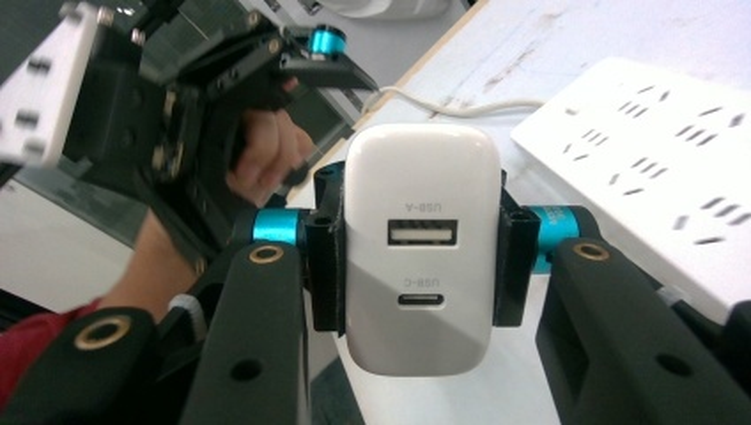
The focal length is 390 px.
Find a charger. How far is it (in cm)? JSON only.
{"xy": [422, 257], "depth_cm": 8.7}
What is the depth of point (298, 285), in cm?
6.7
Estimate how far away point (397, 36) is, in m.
1.852
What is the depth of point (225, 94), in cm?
18.3
